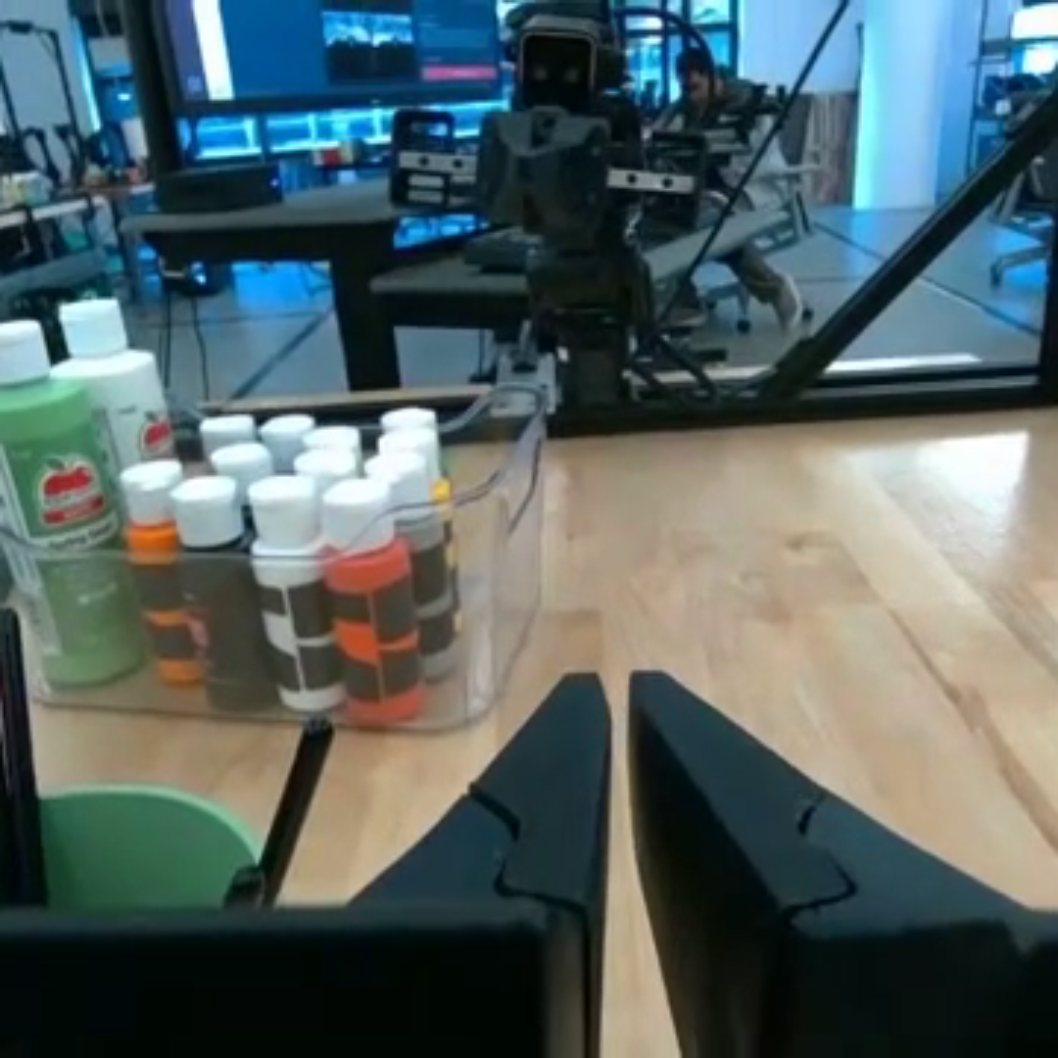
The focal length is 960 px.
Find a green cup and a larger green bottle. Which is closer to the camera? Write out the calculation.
Green cup: at (148, 850), depth ≈ 17.3 cm
Larger green bottle: at (45, 454), depth ≈ 40.0 cm
Comparison: 17.3 < 40.0
Closer to the camera: green cup
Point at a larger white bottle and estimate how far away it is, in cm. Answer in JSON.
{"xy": [104, 365], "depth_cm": 44.5}
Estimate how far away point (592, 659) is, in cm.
43.6
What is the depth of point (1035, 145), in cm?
64.1
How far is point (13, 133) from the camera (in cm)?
407.1
